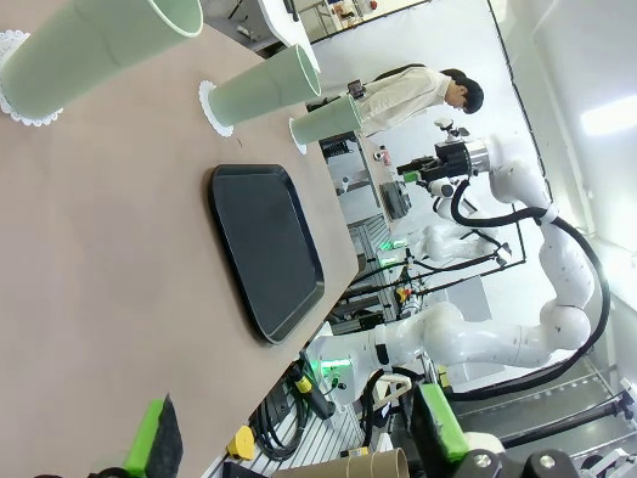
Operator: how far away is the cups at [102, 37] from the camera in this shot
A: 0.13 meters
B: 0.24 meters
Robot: B
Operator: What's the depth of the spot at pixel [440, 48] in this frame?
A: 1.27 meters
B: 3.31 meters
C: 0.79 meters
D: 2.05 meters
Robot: B
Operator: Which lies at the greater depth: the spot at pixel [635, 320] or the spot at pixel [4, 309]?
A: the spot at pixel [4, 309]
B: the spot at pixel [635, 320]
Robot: B
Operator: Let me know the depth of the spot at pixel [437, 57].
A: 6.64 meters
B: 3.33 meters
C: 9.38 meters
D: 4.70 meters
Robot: B
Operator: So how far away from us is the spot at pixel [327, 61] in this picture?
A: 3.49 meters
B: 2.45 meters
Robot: A
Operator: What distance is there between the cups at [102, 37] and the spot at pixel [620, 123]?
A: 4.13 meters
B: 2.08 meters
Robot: A
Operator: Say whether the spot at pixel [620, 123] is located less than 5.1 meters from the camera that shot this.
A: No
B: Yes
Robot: B
